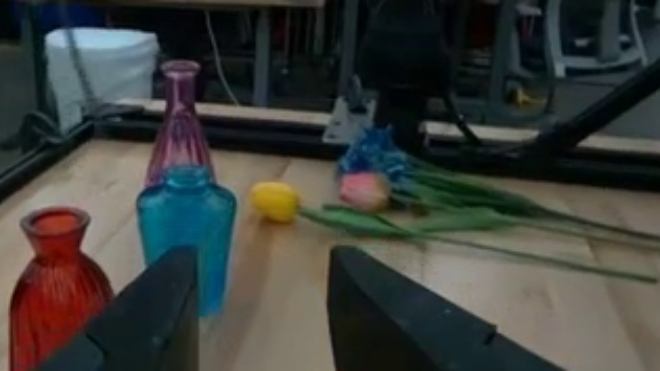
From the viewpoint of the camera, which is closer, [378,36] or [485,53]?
[378,36]

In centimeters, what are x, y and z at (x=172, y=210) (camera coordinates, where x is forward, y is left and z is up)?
(45.7, 10.8, -1.7)

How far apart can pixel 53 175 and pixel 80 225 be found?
15.07 inches

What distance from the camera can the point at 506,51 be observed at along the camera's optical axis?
3.082 meters

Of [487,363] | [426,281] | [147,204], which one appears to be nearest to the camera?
[487,363]

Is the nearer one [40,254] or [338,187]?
[40,254]

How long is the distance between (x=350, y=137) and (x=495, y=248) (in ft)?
0.811

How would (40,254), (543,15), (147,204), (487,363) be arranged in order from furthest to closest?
1. (543,15)
2. (147,204)
3. (40,254)
4. (487,363)

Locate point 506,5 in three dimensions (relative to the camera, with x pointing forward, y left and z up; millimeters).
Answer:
(2924, -705, 742)

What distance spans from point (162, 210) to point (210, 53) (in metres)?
3.047

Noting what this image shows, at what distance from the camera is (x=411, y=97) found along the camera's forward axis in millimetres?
759

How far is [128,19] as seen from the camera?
10.605 ft

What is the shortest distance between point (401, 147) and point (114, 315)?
0.700 metres

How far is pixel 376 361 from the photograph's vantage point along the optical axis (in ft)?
0.286

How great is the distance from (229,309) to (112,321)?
1.406 ft

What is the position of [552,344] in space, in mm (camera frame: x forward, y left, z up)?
(490, -145, -106)

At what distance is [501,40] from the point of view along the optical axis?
3047 millimetres

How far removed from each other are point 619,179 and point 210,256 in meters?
0.488

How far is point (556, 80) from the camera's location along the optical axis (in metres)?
3.257

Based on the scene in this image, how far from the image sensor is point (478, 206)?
27.59 inches

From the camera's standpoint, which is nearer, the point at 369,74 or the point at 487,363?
the point at 487,363

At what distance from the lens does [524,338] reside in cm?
49.5

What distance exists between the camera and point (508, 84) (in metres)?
3.395
